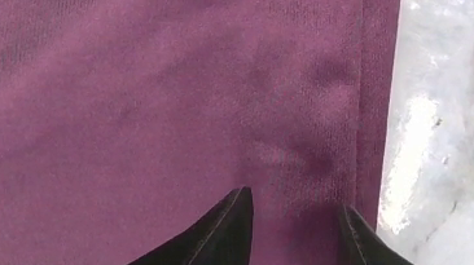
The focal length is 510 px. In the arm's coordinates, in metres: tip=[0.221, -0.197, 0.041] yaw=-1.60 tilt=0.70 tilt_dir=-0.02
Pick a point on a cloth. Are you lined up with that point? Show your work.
Cloth: pixel (141, 27)
Spot straight below the gripper: (288, 200)
Error right in the image ≈ -0.045 m
Error up in the image ≈ 0.056 m
Image right, in the arm's axes = (cos(yaw), sin(yaw)) = (cos(-1.60), sin(-1.60)) = (-0.029, -1.000)
Image up, in the arm's axes = (-sin(yaw), cos(yaw)) = (1.000, -0.029)
Move = error right * image right + error up * image up = -0.045 * (-0.029, -1.000) + 0.056 * (1.000, -0.029) = (0.057, 0.043) m
New position = tip + move = (0.221, -0.197) + (0.057, 0.043) = (0.278, -0.154) m
Distance to move = sqrt(0.057^2 + 0.043^2) = 0.071 m
Lined up (within 0.02 m)? 0.071 >= 0.02, so no
